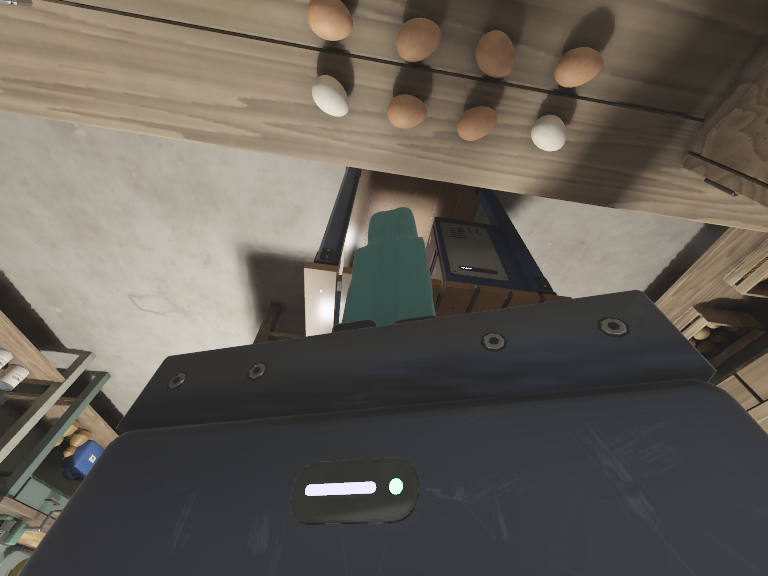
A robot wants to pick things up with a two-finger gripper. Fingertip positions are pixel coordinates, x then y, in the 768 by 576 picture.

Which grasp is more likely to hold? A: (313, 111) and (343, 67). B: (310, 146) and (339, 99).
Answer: A

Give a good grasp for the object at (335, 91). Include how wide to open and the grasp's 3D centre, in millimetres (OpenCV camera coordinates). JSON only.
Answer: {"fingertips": [[323, 114], [343, 72]], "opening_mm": 61, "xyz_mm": [-72, -272, 431]}

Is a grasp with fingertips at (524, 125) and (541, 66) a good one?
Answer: No

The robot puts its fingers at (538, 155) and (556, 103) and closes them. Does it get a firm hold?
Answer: Yes

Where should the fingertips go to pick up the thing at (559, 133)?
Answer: [[529, 150], [562, 109]]

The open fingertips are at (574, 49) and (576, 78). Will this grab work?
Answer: No

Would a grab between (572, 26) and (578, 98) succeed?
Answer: Yes

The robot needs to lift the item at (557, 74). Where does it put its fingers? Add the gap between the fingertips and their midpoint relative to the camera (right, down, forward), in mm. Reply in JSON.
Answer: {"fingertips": [[564, 93], [581, 36]], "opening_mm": 60, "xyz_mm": [248, -291, 403]}

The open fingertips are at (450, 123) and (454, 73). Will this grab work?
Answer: No

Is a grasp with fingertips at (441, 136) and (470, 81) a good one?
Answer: No

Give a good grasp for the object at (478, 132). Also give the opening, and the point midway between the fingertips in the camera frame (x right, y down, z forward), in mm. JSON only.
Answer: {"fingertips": [[472, 143], [477, 96]], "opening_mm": 61, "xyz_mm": [132, -244, 448]}

